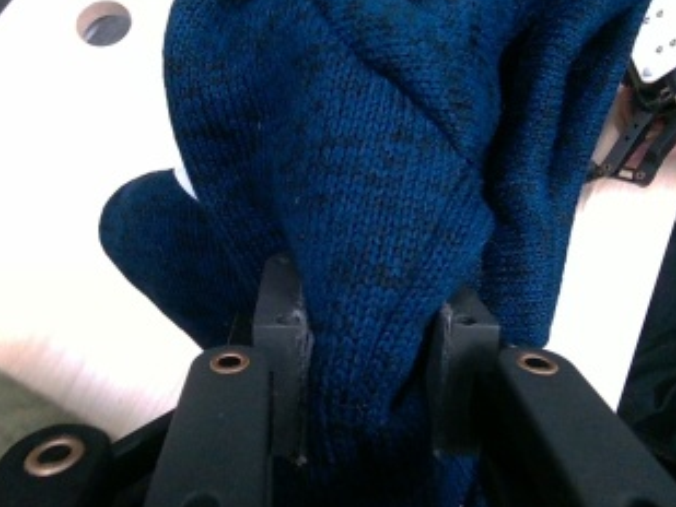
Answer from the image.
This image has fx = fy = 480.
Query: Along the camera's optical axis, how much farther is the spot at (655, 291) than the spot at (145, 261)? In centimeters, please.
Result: 33.8
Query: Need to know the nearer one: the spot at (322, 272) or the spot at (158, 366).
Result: spot at (322, 272)
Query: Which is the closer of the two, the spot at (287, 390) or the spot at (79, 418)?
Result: spot at (287, 390)
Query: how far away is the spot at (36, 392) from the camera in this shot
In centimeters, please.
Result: 32.9
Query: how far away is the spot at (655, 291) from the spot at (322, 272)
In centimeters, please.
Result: 51.4
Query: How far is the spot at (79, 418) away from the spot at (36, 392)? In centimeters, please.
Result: 3.8
